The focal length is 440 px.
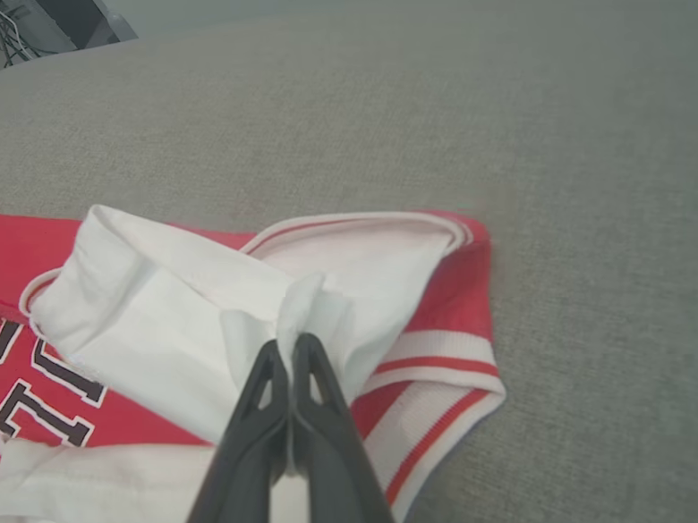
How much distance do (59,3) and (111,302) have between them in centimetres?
129.7

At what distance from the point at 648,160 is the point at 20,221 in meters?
0.310

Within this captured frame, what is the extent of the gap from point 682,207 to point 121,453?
20.5 centimetres

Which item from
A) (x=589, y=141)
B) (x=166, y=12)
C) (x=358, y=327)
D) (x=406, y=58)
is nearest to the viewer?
(x=358, y=327)

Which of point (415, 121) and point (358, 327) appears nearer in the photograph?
point (358, 327)

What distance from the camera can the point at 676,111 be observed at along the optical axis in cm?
18.3

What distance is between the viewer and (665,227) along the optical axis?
158 mm

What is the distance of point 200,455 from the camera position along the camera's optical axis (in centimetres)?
13.8

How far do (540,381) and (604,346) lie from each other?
21 mm

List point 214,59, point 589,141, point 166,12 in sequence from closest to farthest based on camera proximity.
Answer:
point 589,141 → point 214,59 → point 166,12

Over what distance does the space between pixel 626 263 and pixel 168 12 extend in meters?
0.775

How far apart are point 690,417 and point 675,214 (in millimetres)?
67

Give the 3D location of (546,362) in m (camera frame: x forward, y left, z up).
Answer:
(0.142, -0.059, -0.031)

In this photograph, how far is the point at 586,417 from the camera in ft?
0.434

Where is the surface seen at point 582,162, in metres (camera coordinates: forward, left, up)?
(0.179, -0.085, 0.037)

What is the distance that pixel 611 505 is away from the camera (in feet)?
0.395

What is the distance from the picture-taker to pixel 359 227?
0.494 feet

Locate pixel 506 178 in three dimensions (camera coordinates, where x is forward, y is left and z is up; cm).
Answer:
(18.3, -6.0, 3.2)

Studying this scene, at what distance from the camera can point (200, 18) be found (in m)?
0.680

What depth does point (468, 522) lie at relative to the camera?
0.410 feet

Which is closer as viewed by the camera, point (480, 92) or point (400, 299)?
point (400, 299)

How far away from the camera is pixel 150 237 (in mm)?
144

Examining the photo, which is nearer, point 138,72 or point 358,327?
point 358,327
